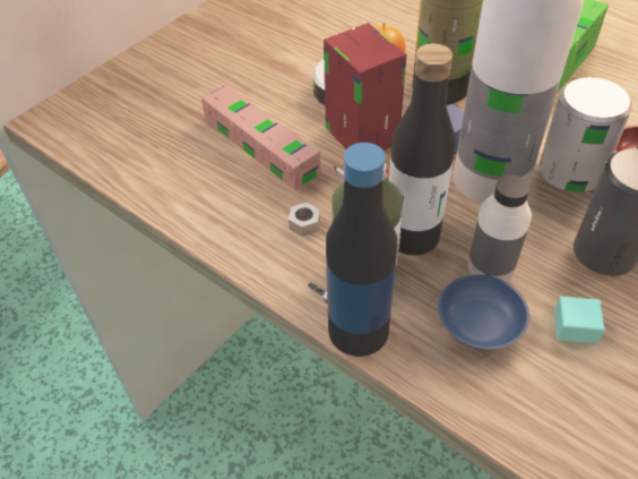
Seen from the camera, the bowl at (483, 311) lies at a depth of 678 mm.
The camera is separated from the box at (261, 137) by 807 mm.
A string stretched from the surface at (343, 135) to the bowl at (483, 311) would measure 286 mm.
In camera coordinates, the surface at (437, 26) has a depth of 815 mm.
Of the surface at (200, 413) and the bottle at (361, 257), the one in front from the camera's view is the bottle at (361, 257).
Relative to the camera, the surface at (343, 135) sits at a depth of 833 mm.
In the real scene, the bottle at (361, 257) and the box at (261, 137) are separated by 312 mm, point to point.
